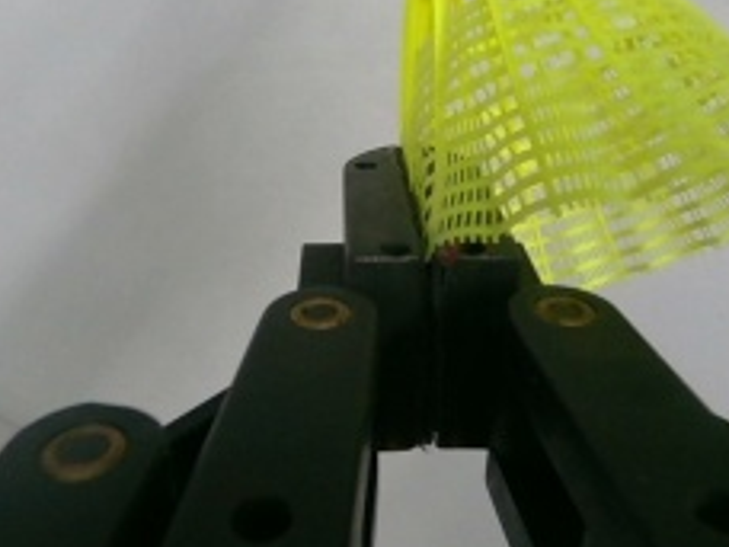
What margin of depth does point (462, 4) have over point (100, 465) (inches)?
2.0 inches
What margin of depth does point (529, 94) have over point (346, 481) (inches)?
1.6 inches
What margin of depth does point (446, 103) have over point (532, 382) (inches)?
1.2 inches
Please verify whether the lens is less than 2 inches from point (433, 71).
Nope
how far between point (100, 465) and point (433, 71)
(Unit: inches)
3.0 inches
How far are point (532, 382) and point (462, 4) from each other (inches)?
2.5 inches
